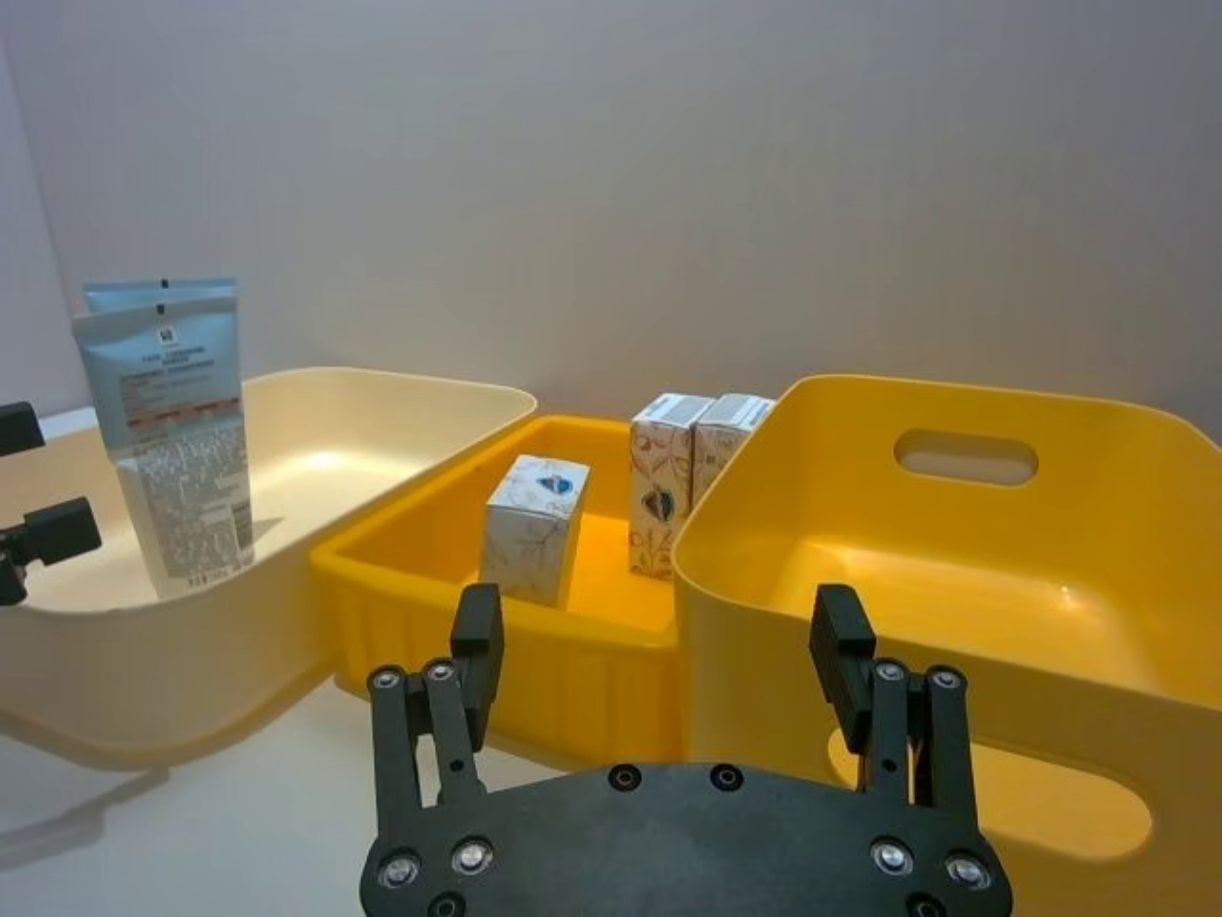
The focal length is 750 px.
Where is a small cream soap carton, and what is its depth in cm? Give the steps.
Position in the image: (531, 520)
Edges: (486, 520), (576, 537)
Apparent span = √((576 - 486)² + (537 - 520)²) = 92 px
Actual span ≈ 3.8 cm
Distance = focal length × actual span / apparent span = 750 × 3.8 / 92 = 31.0 cm
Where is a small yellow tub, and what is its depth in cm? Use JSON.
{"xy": [592, 682], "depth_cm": 29.3}
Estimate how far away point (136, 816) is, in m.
0.290
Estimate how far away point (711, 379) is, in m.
0.509
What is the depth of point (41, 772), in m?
0.310
